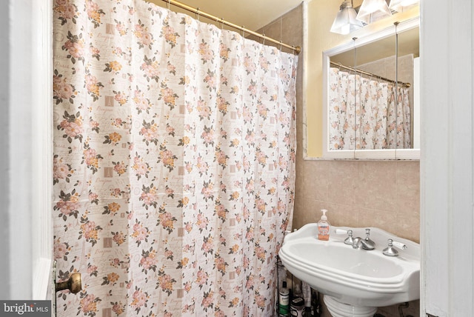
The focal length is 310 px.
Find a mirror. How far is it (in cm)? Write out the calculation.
Location: (373, 96)
Opposite edges: (361, 157), (386, 28)
Span in pixels = sqrt((386 - 361)^2 + (157 - 28)^2) = 131 px
Actual span: about 68.7 cm
Depth = focal length * actual span / span in pixels = 310 * 68.7 / 131 = 162.6 cm
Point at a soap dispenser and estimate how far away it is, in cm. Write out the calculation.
Location: (324, 227)
Opposite edges: (323, 240), (324, 209)
Span in pixels = sqrt((324 - 323)^2 + (240 - 209)^2) = 31 px
Actual span: about 17.4 cm
Depth = focal length * actual span / span in pixels = 310 * 17.4 / 31 = 174.0 cm
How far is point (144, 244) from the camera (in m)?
1.404
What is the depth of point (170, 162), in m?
1.479
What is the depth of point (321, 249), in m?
1.663
